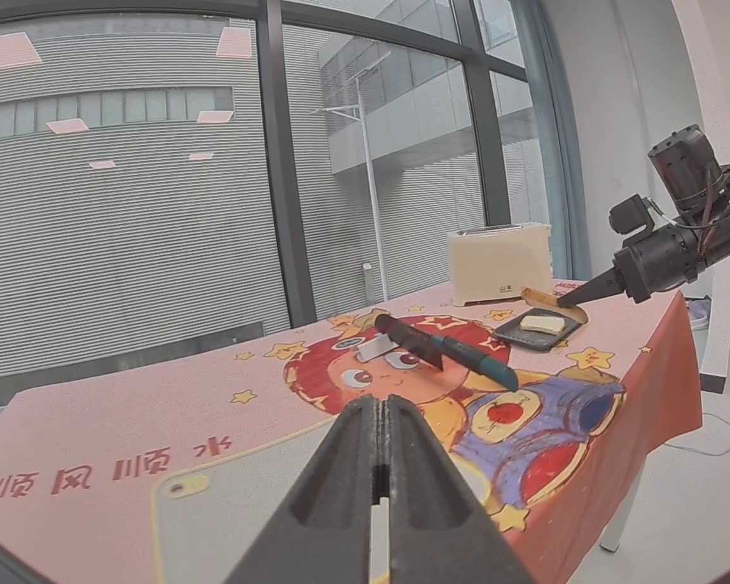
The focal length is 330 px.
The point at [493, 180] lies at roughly 202 cm from the camera.
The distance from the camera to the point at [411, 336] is 51 cm.
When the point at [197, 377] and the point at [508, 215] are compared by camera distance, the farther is the point at [508, 215].
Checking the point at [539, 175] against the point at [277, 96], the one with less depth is the point at [277, 96].
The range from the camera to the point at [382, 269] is 168 cm.
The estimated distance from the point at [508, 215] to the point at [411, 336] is 185 cm.
